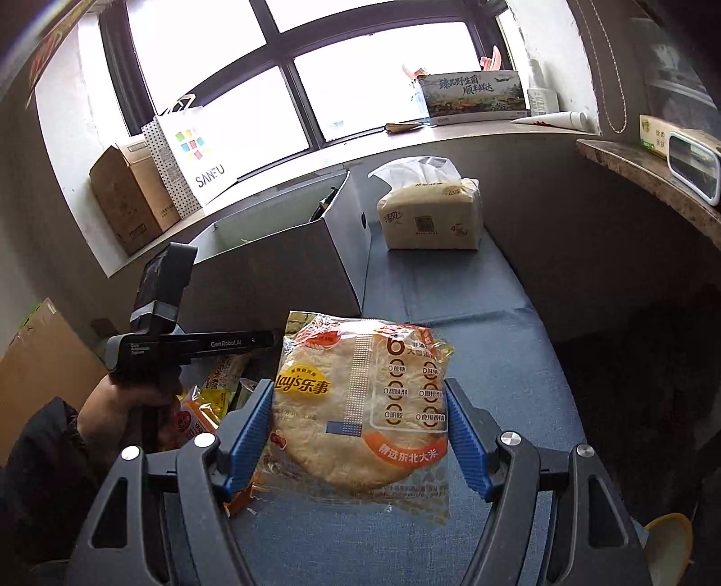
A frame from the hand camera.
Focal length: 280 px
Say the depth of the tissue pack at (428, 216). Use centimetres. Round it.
34
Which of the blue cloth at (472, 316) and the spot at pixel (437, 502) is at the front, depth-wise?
spot at pixel (437, 502)
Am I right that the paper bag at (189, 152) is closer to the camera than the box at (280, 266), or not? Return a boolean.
False
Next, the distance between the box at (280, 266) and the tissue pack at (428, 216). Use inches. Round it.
8
